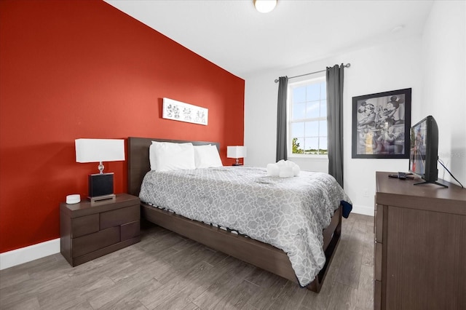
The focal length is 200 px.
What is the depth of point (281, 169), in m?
2.291
